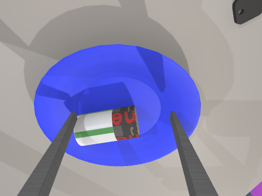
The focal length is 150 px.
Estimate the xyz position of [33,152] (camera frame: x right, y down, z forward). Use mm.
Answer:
(-141, 78, 213)

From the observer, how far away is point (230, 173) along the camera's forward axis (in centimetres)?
27.2

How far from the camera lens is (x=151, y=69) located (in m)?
0.127

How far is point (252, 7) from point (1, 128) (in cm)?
28.0

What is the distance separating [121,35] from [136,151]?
14.6 centimetres

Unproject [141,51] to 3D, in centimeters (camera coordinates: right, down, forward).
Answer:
(0.8, -3.5, 10.9)

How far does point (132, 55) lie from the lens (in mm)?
113

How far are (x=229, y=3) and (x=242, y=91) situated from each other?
0.093 m

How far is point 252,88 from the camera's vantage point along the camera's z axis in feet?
0.525

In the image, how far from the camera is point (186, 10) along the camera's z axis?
11.4 cm

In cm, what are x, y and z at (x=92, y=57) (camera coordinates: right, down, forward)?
(-2.9, -3.1, 11.3)

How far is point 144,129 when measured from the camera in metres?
0.186

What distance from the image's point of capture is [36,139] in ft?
0.643

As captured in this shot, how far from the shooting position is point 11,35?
0.391 feet

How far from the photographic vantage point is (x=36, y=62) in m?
0.133
